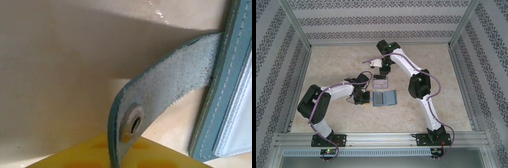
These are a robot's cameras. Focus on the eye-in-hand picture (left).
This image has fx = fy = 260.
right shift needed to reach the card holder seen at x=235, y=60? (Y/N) Y.
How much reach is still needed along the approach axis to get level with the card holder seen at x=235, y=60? Approximately 1.0 cm.
